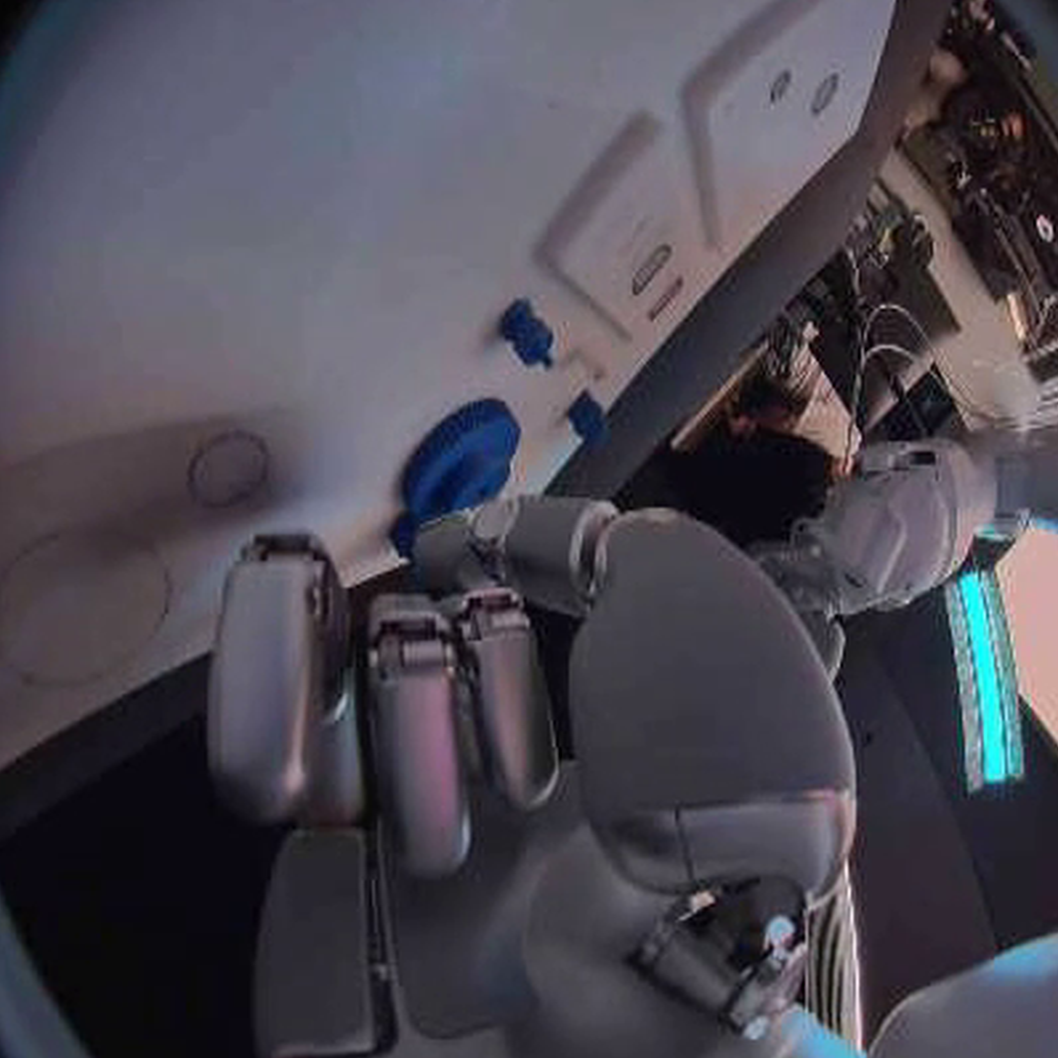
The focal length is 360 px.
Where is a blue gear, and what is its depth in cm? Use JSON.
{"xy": [463, 461], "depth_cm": 14.9}
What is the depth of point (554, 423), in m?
0.22
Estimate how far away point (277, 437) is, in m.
0.08
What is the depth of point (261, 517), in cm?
9.2
